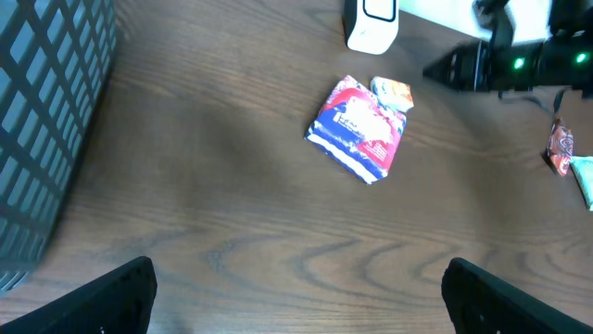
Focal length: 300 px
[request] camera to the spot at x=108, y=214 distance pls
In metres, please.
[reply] Close to 0.34 metres.
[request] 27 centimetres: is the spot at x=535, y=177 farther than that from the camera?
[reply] yes
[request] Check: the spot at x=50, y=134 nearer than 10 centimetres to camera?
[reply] no
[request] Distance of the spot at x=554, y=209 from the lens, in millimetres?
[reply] It's 635 millimetres away.
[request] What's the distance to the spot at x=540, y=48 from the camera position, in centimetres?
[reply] Roughly 34 centimetres from the viewpoint.
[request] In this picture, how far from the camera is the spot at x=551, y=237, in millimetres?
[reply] It's roughly 601 millimetres from the lens.
